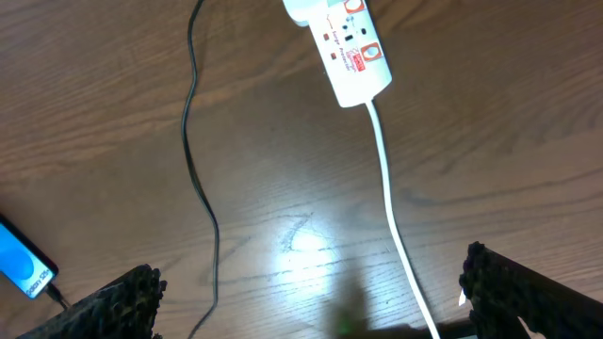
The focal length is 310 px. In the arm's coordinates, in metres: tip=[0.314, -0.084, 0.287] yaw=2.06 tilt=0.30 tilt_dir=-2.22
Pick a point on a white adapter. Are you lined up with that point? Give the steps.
White adapter: at (337, 18)
Where the gripper would land: (330, 160)
Offset right in the picture ≈ 0.006 m
Offset up in the picture ≈ 0.159 m
Picture right, in the arm's axes = (cos(yaw), sin(yaw)) = (cos(2.06), sin(2.06)) = (-0.470, 0.883)
Picture up, in the arm's axes = (-sin(yaw), cos(yaw)) = (-0.883, -0.470)
Move = offset right × picture right + offset up × picture up = 0.006 × (-0.470, 0.883) + 0.159 × (-0.883, -0.470) = (-0.143, -0.069) m
Goal = tip + move = (0.314, -0.084) + (-0.143, -0.069) = (0.171, -0.153) m
Distance to move = √((-0.143)² + (-0.069)²) = 0.159 m
Lined up (within 0.02 m)? 0.159 ≥ 0.02, so no
